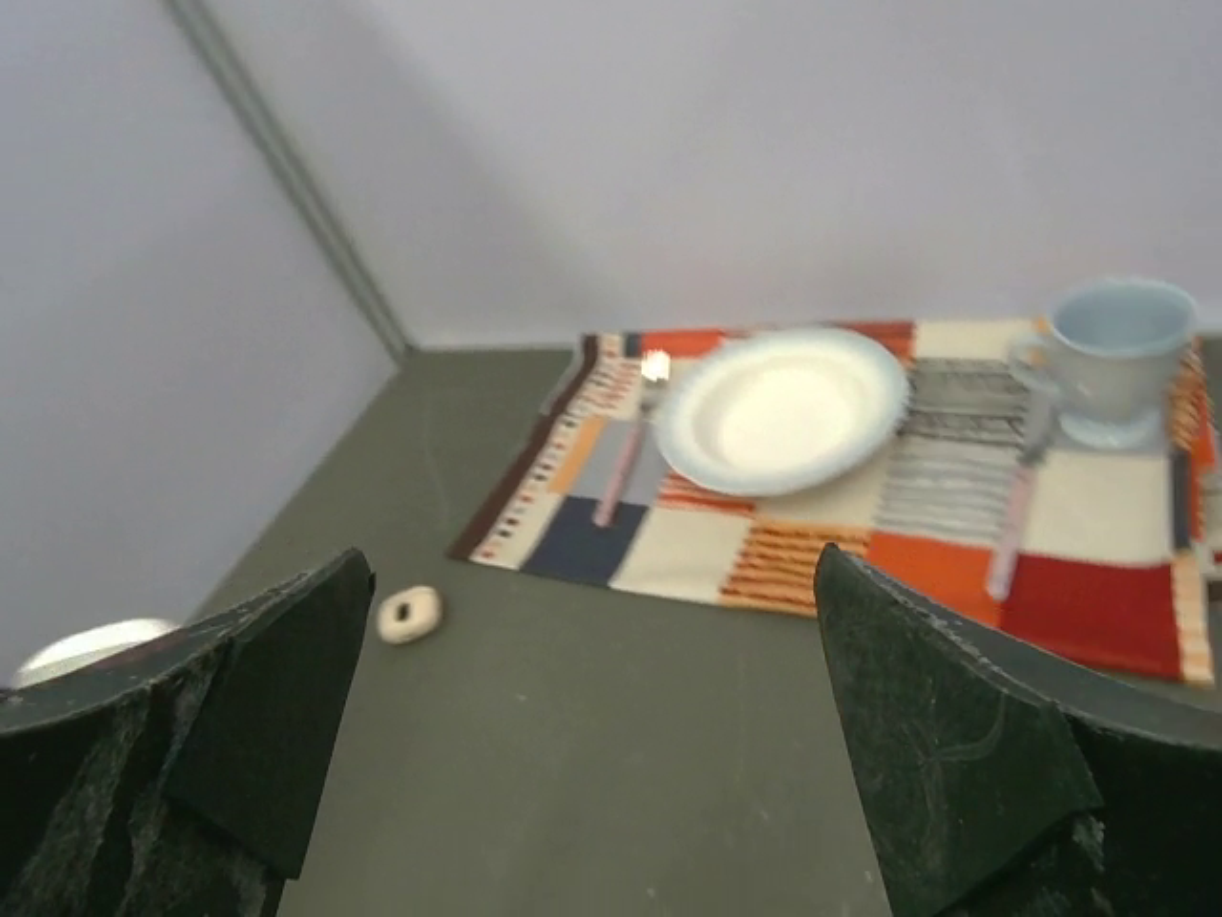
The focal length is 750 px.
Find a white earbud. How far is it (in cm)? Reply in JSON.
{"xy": [409, 616], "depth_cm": 62.1}
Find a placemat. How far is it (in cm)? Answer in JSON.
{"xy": [1110, 574], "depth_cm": 46.7}
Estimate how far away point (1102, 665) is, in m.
0.430
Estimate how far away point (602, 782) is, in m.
0.483
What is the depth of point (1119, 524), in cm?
49.1
